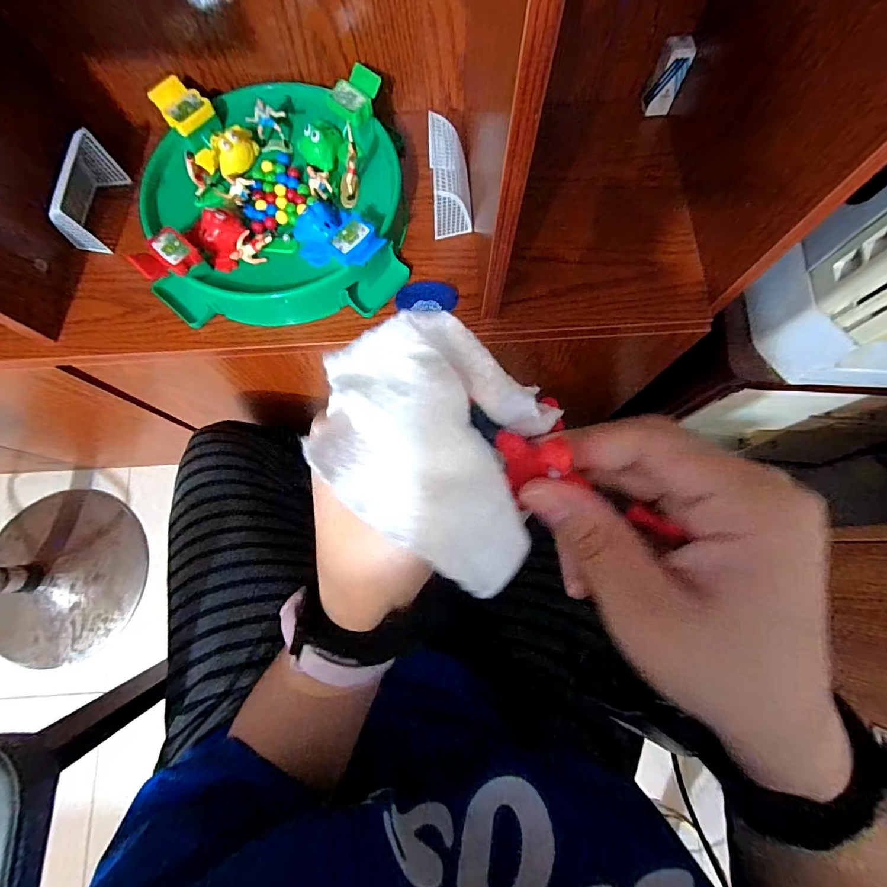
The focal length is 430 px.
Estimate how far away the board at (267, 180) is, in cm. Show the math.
Edges: (138, 196), (403, 196)
Actual span ~ 30.4 cm
Span in pixels = 403 - 138 = 265 px
Distance = focal length * actual span / span in pixels = 430 * 30.4 / 265 = 49.3 cm
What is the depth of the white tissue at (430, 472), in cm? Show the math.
Edges: (324, 358), (529, 541)
Actual span ~ 8.6 cm
Span in pixels = sqrt((529 - 324)**2 + (541 - 358)**2) = 275 px
Distance = focal length * actual span / span in pixels = 430 * 8.6 / 275 = 13.4 cm
